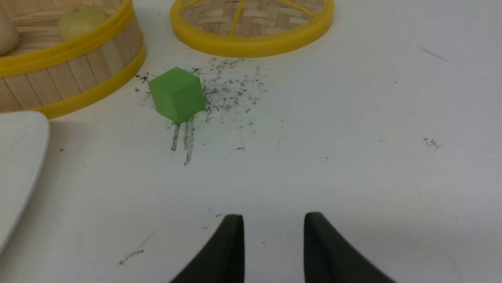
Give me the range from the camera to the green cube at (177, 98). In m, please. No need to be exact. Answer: Maybe 0.31 m.
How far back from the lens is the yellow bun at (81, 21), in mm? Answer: Depth: 377 mm.
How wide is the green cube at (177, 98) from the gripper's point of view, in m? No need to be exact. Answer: Close to 0.05 m.
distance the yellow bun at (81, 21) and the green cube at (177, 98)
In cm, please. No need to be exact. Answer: About 16 cm, straight-line.
